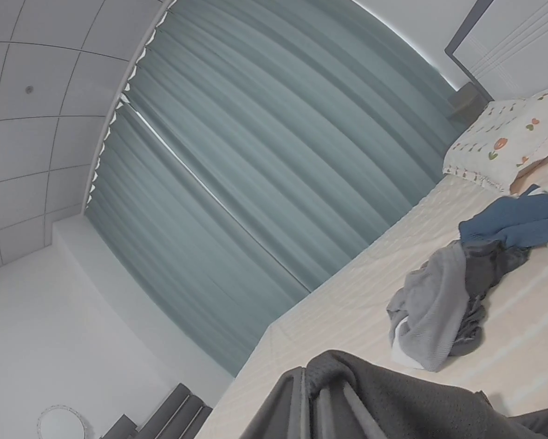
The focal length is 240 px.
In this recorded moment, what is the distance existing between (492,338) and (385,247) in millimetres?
773

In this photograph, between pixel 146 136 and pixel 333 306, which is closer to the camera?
pixel 333 306

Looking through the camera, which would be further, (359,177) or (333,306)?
(359,177)

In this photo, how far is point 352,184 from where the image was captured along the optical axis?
152.6 cm

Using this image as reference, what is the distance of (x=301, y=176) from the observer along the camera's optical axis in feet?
5.40

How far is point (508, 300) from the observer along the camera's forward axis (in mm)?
272

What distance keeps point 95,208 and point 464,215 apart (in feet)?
11.49

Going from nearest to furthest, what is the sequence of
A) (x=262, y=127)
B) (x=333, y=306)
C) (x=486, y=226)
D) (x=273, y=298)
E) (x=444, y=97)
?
(x=486, y=226) < (x=333, y=306) < (x=444, y=97) < (x=262, y=127) < (x=273, y=298)

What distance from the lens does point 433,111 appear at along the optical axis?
123.8 cm

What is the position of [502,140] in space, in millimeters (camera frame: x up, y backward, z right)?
(248, -492, 640)

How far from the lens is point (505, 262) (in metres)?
0.31

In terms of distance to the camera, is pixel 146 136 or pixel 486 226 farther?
pixel 146 136

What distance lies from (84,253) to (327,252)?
2.77 m

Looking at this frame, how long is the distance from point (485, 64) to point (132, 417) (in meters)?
3.77

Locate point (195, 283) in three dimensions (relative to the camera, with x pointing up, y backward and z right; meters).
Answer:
(-0.616, -2.295, -0.783)

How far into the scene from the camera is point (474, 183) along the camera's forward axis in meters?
0.68

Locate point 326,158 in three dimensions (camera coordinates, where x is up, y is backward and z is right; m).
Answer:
(0.404, -1.553, 0.342)

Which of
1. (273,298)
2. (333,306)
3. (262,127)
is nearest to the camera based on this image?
(333,306)

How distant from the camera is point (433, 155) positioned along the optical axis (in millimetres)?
1292

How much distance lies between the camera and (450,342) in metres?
0.28

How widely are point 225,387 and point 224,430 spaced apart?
79.77 inches

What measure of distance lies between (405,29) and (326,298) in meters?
1.58

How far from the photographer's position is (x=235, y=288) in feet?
6.93
